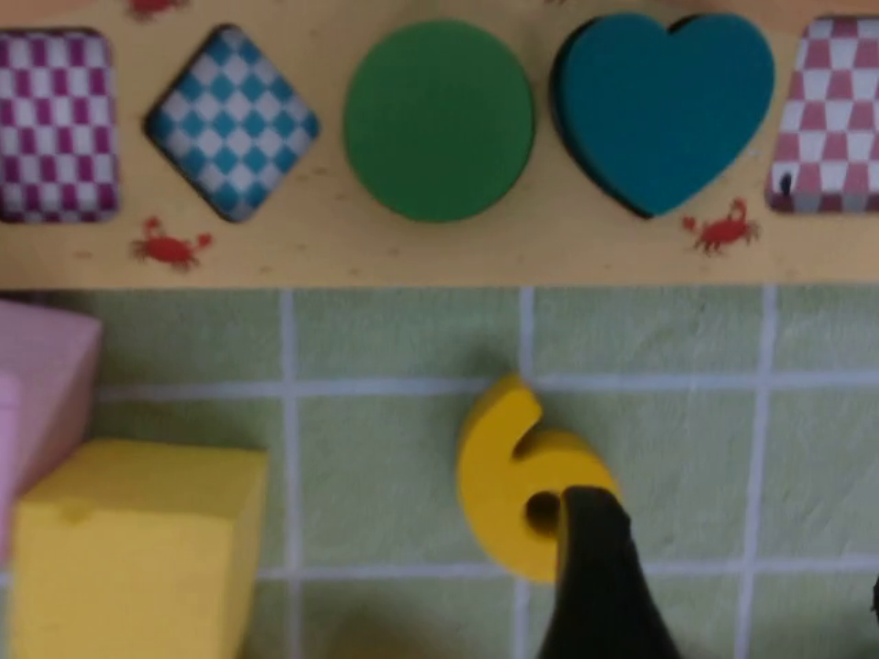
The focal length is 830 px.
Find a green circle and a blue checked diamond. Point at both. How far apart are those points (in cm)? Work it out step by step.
Green circle: at (437, 121), depth ≈ 15.0 cm
Blue checked diamond: at (231, 124), depth ≈ 16.2 cm
Gap in the image plane ≈ 4.0 cm
Depth gap = 16.2 - 15.0 = 1.2 cm
Straight-line distance = sqrt(gap in the image plane^2 + depth gap^2) = sqrt(4.0^2 + 1.2^2) = 4.2 cm
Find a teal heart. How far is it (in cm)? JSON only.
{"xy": [666, 105], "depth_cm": 15.4}
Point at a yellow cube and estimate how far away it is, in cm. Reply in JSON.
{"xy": [131, 549], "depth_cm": 13.8}
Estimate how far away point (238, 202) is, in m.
0.164
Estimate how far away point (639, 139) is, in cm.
15.4
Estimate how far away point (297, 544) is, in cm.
17.7
